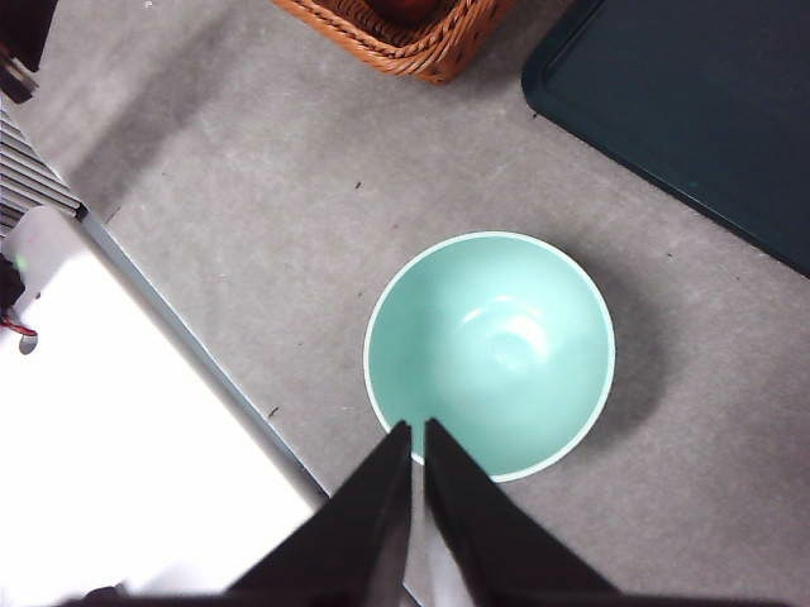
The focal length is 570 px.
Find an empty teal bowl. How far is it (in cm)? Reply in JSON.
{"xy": [490, 354], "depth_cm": 31.4}
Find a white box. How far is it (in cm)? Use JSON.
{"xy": [114, 417], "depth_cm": 39.7}
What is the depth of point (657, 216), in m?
0.313
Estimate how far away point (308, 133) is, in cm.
40.9
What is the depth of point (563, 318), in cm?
29.1
